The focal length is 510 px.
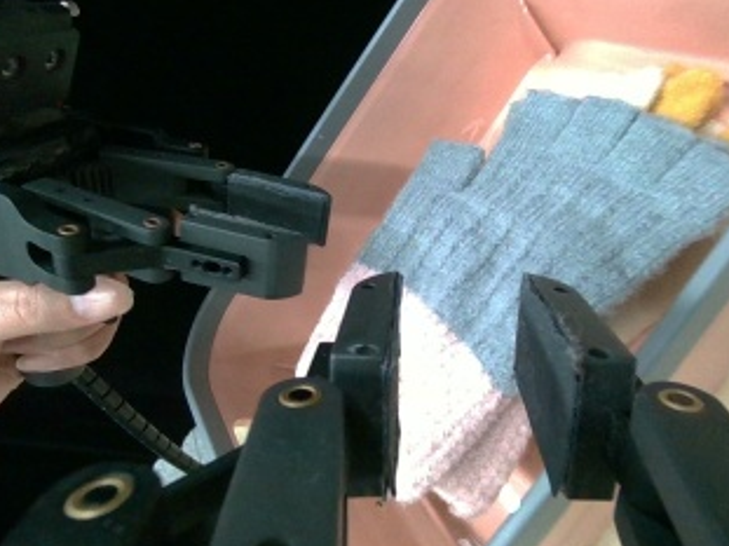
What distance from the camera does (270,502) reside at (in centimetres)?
5.1

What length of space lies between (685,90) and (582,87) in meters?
0.07

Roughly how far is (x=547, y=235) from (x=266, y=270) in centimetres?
9.3

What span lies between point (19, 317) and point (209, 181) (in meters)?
0.08

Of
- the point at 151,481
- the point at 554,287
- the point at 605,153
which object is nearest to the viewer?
the point at 151,481

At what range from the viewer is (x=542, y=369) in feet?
0.28

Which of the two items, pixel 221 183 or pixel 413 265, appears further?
pixel 221 183

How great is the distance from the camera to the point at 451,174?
0.20m

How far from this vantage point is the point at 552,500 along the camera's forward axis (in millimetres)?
113

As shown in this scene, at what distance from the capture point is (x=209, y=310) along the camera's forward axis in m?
0.26

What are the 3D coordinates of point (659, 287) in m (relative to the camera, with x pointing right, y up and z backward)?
(0.110, -0.005, -0.181)

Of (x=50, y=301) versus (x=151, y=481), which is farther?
(x=50, y=301)

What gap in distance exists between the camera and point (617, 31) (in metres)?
0.24

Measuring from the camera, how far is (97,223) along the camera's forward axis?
0.16 m

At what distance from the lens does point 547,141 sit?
0.19 metres

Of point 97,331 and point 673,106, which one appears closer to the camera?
point 673,106

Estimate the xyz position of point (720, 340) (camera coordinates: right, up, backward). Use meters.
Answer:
(0.106, -0.020, -0.142)

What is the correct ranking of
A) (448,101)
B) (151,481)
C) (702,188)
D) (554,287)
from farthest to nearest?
(448,101)
(702,188)
(554,287)
(151,481)

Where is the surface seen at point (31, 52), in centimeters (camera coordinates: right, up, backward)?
(-11.6, 7.7, -18.9)

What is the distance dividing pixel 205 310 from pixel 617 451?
8.88 inches

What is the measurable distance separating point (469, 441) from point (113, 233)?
0.416 ft

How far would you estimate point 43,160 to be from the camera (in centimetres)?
18.4
